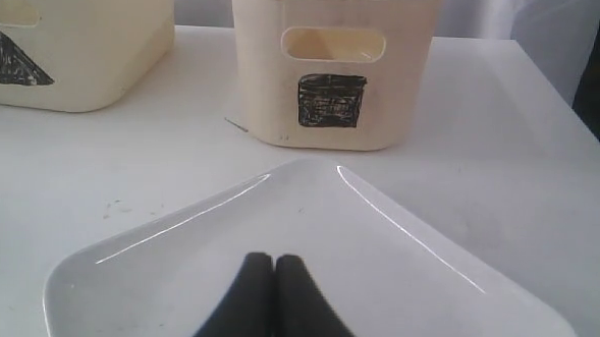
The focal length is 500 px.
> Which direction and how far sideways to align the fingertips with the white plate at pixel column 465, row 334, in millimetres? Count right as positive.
+117
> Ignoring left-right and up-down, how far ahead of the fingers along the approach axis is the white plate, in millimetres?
143
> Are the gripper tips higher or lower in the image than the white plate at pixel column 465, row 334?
higher
